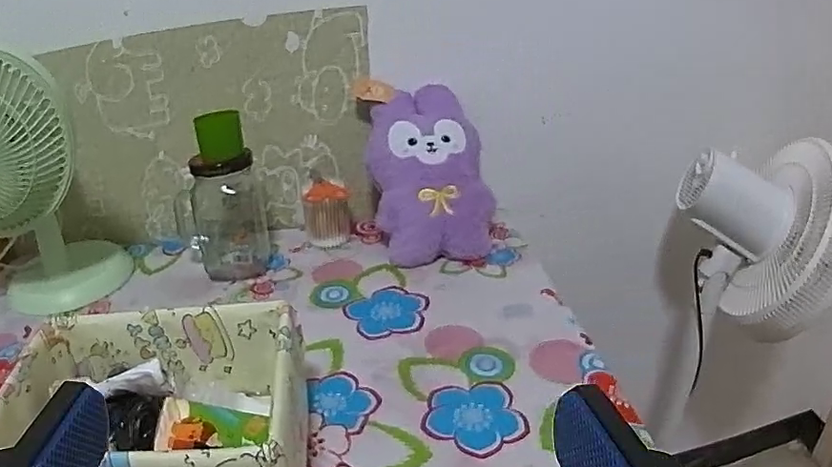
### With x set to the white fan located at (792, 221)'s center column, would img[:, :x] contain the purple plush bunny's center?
yes

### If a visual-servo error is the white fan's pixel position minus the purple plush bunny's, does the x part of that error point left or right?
right

